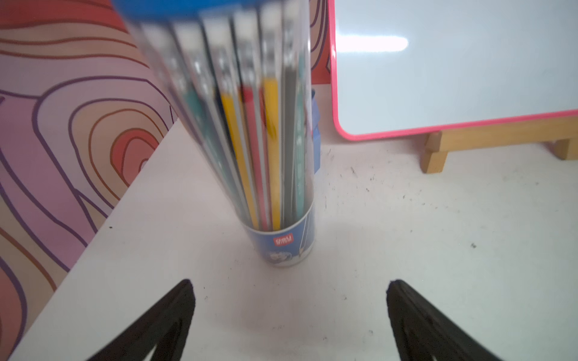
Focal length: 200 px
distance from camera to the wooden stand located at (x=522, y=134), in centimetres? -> 19.4 cm.
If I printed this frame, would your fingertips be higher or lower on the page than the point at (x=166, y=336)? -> Higher.
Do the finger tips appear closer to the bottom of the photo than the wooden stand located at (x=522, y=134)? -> Yes.
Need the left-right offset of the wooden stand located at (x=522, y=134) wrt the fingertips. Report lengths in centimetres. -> 22.4 cm to the right.
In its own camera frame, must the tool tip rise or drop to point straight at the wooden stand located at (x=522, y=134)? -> Up.
